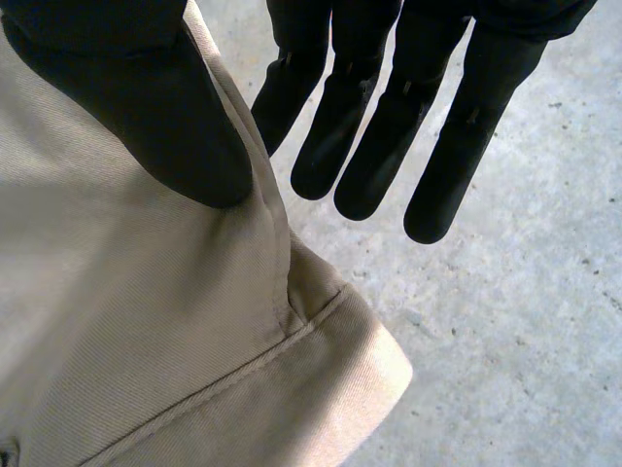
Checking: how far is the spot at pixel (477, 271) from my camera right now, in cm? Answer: Approx. 68.1 cm.
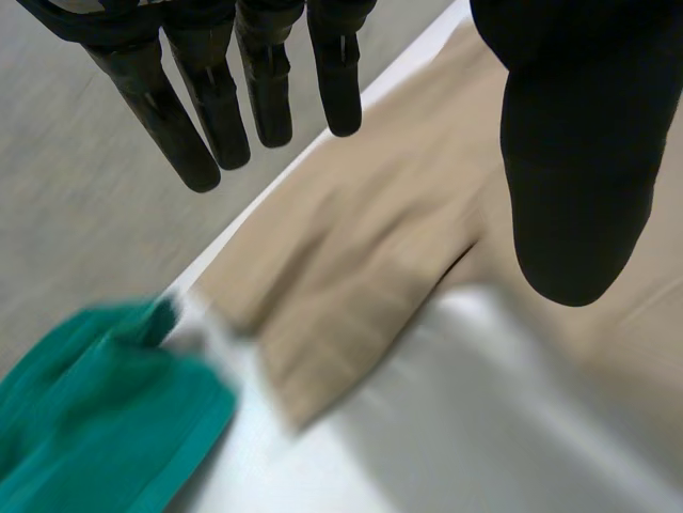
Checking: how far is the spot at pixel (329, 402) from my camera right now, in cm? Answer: Approx. 26.0 cm.
